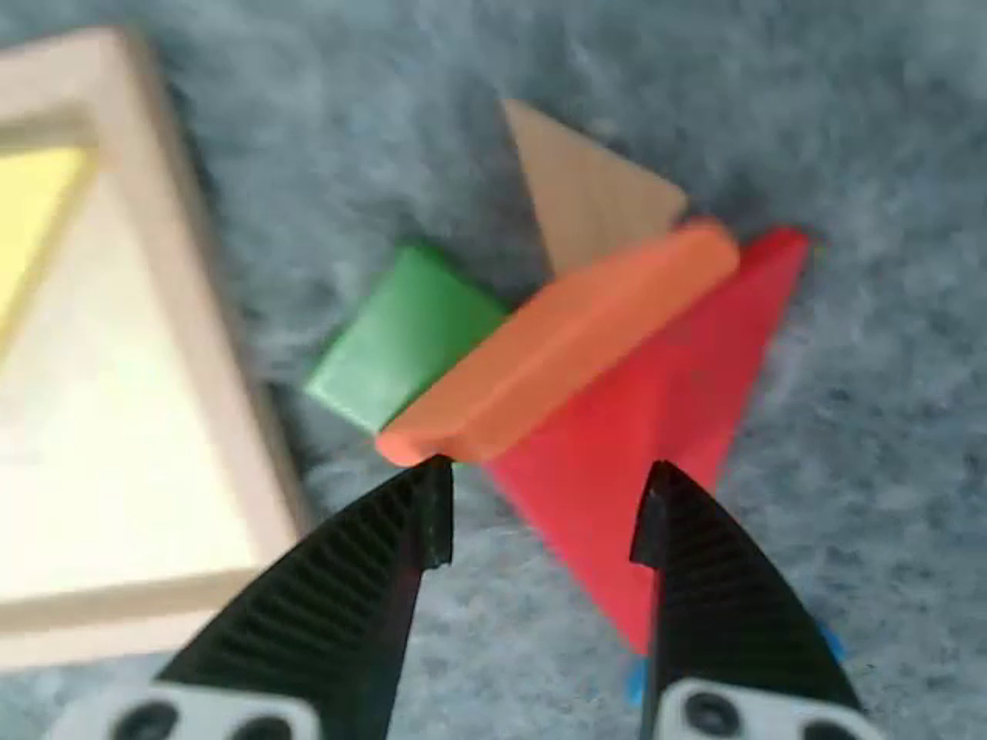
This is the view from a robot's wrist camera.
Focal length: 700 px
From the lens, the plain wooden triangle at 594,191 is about 12.0 cm away.
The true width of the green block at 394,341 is 2.0 cm.
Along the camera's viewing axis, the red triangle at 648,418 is 13.3 cm out.
